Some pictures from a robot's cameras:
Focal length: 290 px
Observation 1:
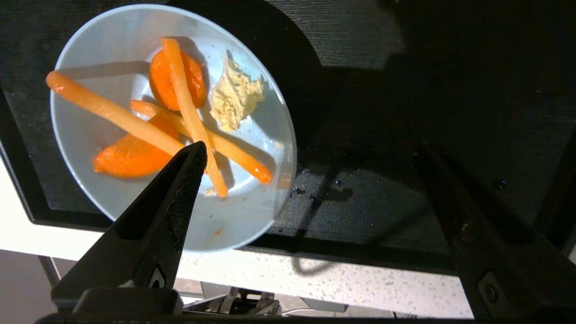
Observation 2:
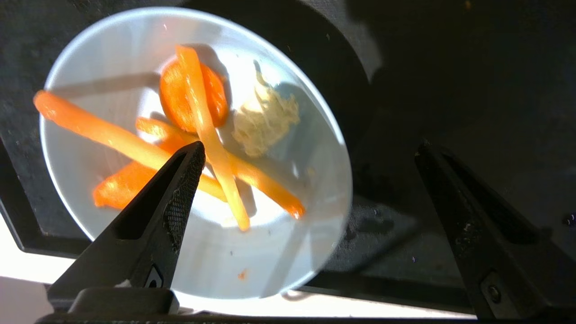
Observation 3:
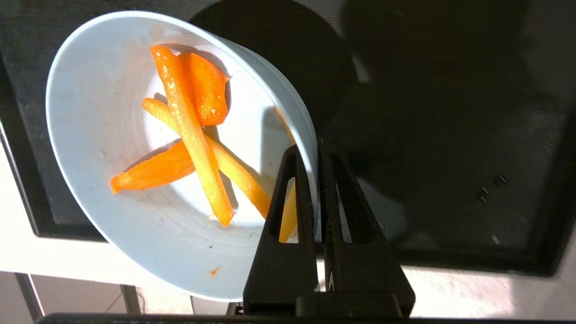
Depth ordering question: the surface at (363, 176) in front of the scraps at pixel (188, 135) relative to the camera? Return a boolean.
False

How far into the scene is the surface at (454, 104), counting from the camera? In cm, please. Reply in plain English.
16.1 centimetres or so.

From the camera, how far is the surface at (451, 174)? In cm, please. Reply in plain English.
17.4 centimetres, roughly.

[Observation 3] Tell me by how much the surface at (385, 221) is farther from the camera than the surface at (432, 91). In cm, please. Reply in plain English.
Just about 2.9 centimetres.

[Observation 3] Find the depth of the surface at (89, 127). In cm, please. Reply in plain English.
14.7 centimetres, roughly.

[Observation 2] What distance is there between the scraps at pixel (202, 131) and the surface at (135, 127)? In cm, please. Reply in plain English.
Around 3.4 centimetres.

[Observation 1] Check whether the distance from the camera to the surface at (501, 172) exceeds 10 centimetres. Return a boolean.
True

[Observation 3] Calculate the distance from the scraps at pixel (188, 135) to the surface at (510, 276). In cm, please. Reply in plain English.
Best guess: 21.2 centimetres.

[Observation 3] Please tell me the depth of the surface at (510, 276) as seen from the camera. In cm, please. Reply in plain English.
About 18.3 centimetres from the camera.

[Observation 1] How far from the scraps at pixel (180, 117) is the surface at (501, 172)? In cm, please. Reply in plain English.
I get 18.4 centimetres.

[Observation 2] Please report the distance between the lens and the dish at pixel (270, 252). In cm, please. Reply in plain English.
14.9 centimetres from the camera.

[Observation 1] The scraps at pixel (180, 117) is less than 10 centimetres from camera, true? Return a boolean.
False

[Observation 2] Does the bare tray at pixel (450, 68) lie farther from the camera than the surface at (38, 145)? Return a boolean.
False

